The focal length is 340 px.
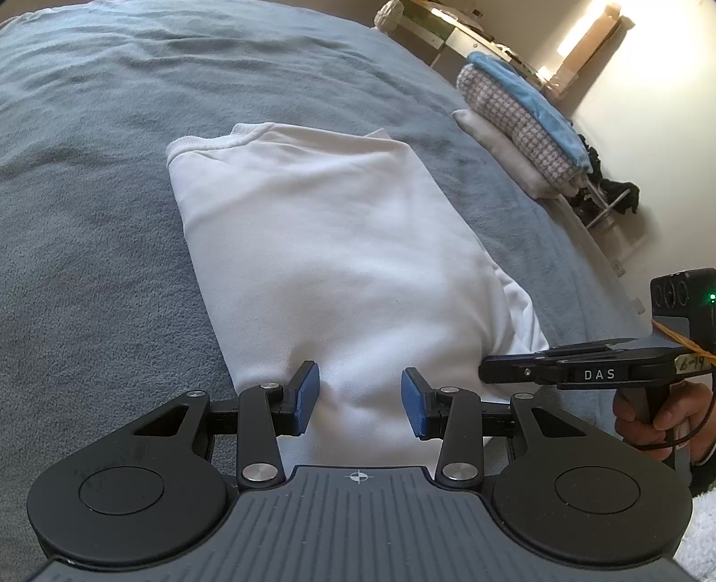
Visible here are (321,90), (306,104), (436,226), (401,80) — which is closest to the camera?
(436,226)

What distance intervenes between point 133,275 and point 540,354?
0.924 feet

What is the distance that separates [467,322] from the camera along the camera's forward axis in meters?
0.229

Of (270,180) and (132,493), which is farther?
(270,180)

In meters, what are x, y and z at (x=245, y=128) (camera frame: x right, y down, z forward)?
(-0.090, -0.130, 0.238)

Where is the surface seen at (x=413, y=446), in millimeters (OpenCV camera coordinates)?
(30, 85, 170)

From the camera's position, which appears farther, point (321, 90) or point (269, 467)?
point (321, 90)

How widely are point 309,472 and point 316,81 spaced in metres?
0.494

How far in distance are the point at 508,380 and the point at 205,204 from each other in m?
0.239

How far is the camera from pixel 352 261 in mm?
212

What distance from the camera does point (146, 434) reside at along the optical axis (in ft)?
0.237

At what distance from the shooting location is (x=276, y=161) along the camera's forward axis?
0.235m

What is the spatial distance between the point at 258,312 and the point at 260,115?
24.2 centimetres

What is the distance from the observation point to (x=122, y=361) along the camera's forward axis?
144mm

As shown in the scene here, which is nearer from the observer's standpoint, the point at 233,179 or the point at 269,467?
the point at 269,467

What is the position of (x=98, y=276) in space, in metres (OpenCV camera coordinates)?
(-0.154, -0.009, 0.158)

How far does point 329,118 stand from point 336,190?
0.171 metres

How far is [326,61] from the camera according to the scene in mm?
481

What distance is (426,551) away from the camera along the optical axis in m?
0.043

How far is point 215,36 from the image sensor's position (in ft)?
1.267

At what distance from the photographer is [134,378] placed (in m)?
0.143

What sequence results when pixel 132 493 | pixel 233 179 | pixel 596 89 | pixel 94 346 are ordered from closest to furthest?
pixel 132 493, pixel 94 346, pixel 233 179, pixel 596 89

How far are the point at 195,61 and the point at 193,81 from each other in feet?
0.210
